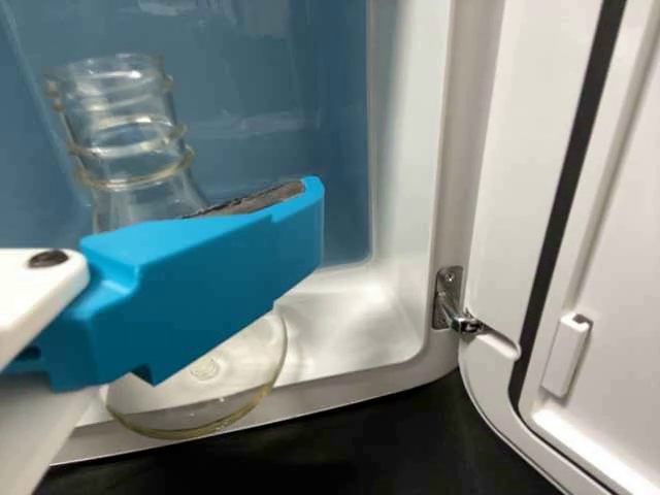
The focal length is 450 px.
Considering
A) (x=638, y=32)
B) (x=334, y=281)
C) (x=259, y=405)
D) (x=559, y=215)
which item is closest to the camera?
(x=638, y=32)

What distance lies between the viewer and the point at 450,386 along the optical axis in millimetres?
229

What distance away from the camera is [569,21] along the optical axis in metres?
0.12

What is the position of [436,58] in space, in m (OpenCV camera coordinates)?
(0.037, -0.064, 0.151)

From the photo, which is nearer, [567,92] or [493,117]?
[567,92]

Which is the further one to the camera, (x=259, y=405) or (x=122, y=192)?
(x=259, y=405)

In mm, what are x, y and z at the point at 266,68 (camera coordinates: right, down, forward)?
(-42, -128, 321)

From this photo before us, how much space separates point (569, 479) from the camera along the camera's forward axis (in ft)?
0.57

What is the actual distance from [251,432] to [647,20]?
0.706ft

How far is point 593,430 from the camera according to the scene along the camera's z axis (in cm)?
16.3

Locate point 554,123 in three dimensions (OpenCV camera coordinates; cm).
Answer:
(6.5, -3.6, 13.0)

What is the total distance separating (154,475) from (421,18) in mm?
220

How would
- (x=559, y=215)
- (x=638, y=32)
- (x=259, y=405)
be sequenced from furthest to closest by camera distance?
(x=259, y=405)
(x=559, y=215)
(x=638, y=32)

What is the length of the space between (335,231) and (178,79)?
15.5cm

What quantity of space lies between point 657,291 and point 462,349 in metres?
0.09

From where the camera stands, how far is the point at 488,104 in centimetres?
14.8

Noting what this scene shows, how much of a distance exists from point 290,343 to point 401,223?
3.28 inches

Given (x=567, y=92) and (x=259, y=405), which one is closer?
(x=567, y=92)

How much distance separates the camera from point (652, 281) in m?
0.13

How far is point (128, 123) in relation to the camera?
135 mm

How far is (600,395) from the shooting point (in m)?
0.15

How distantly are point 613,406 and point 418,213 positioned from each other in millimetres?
97

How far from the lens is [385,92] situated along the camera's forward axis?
0.20 meters
